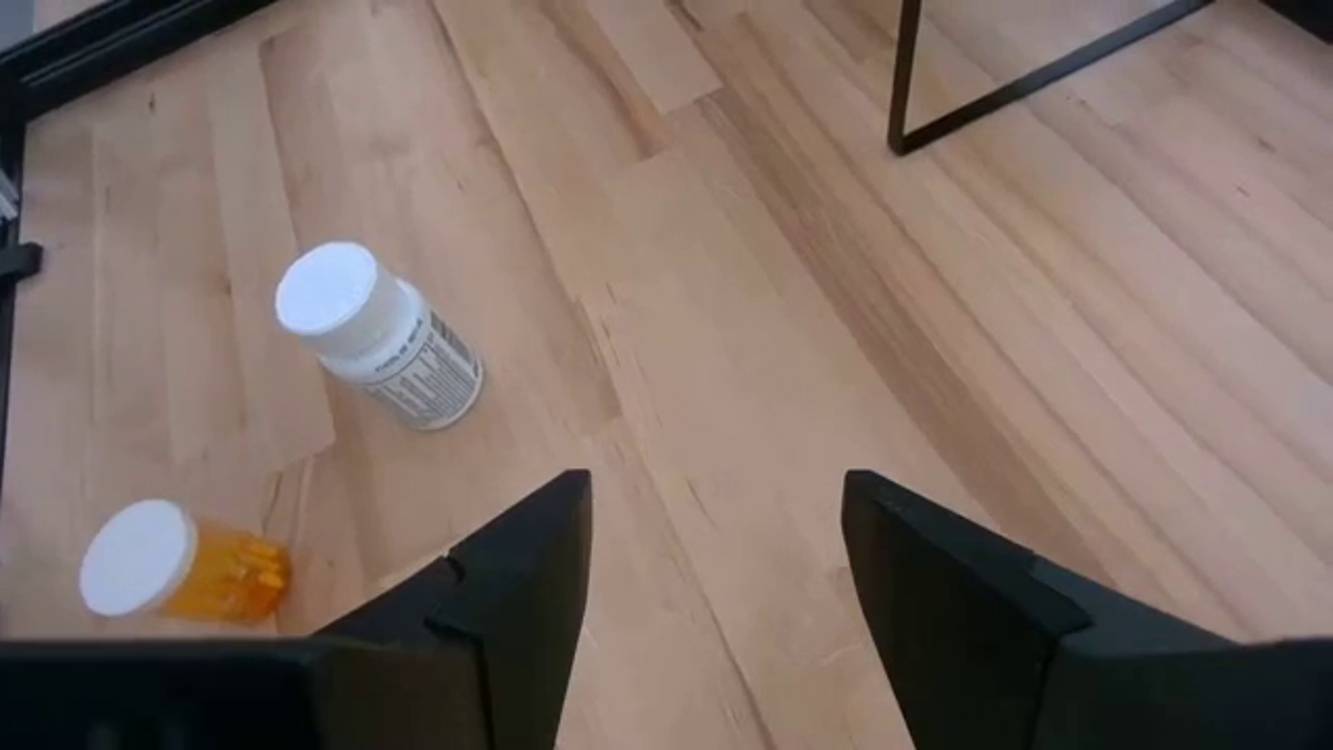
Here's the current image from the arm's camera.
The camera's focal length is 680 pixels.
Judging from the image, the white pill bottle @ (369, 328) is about ten centimetres long.
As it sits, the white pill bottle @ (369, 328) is ten centimetres tall.
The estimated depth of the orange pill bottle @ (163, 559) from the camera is twenty-six centimetres.
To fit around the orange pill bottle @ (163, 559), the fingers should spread four centimetres.
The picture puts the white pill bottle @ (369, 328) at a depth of twenty-seven centimetres.
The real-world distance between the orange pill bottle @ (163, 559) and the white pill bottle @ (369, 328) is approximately twelve centimetres.
